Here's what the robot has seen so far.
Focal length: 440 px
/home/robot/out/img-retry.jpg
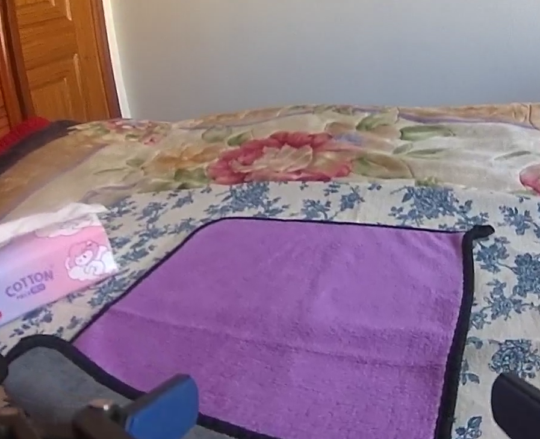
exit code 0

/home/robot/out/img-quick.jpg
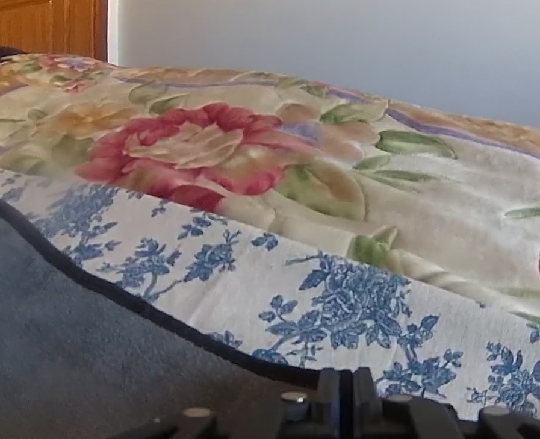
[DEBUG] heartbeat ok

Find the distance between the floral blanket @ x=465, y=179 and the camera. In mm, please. Somewhere near 442 mm.
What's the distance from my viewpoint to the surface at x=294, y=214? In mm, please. Somewhere near 362 mm.
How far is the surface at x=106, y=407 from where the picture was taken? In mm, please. 162 mm.
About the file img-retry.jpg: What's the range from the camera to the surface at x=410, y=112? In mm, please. About 821 mm.
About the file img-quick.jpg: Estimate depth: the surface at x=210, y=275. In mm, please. About 256 mm from the camera.
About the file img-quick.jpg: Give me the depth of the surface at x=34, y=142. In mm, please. About 508 mm.
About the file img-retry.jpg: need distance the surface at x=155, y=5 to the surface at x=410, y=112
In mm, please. About 1412 mm.
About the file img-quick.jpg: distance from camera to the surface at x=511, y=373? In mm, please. Close to 189 mm.
